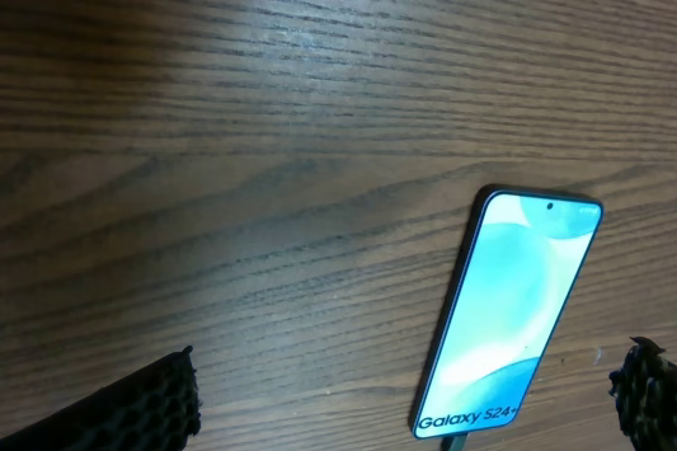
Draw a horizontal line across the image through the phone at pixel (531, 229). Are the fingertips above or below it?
below

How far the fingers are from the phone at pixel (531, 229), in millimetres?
132 millimetres

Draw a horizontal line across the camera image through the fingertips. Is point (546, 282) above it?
yes

